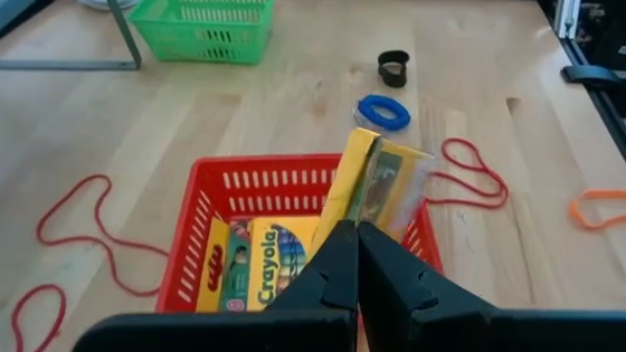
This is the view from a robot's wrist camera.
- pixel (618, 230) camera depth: 273 millimeters
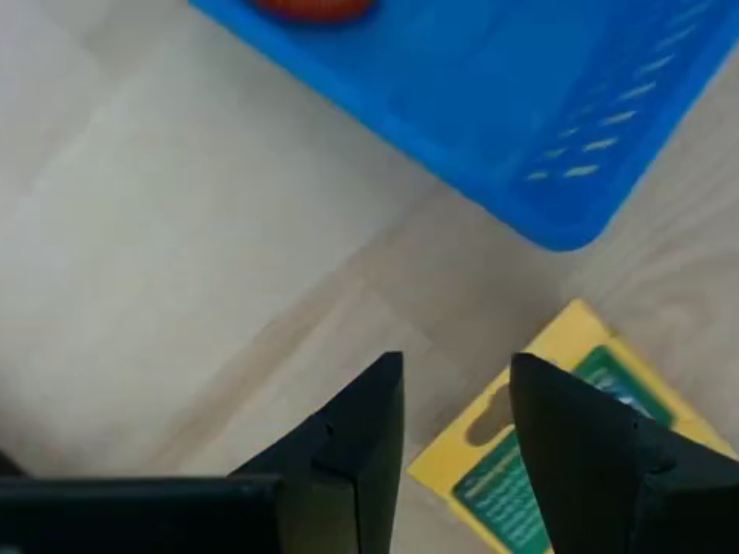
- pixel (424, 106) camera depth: 145 millimeters
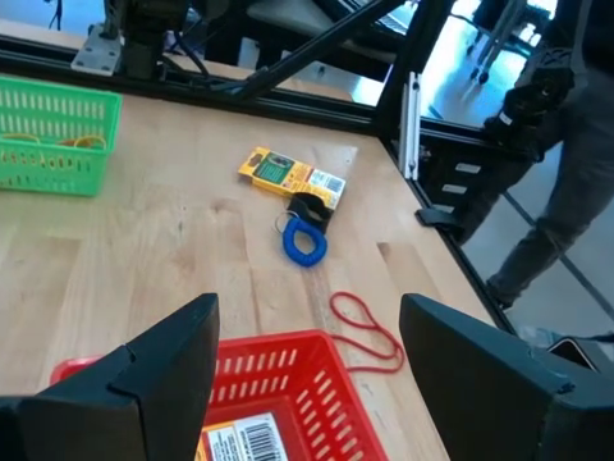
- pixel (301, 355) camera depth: 254 millimeters
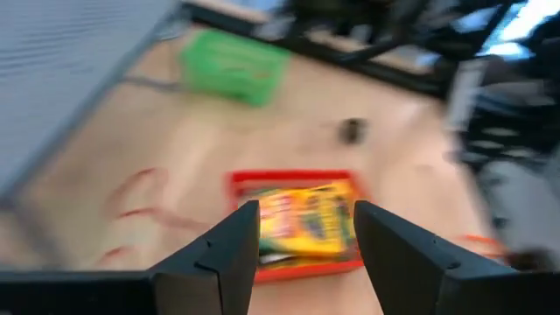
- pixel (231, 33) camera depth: 627 millimeters
